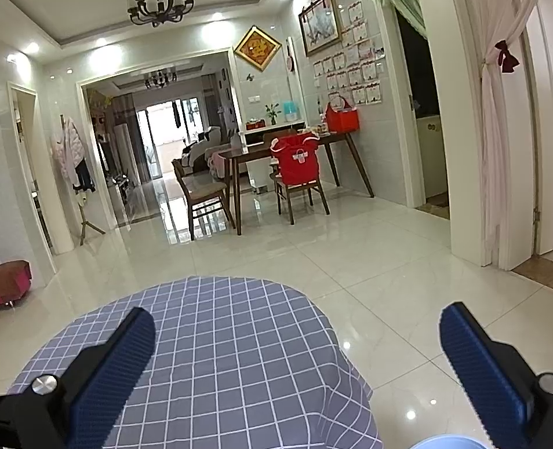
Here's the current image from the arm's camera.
The distance of the white tiled floor located at (409, 262) from the dining table located at (251, 153) is about 183 centimetres.
The depth of the white tiled floor located at (409, 262) is 215 centimetres.
The straight-line distance between the round table located at (235, 378) and the spot at pixel (72, 161) is 432 centimetres.
Comparing the round table located at (235, 378) and the dining table located at (251, 153), the smaller distance from the camera belongs to the round table.
The real-world distance between the spot at pixel (360, 208) and the spot at pixel (290, 129) is approximately 180 centimetres.
The camera is separated from the spot at pixel (384, 291) by 191 centimetres.
The spot at pixel (407, 50) and the spot at pixel (384, 291) sit about 208 centimetres from each other.
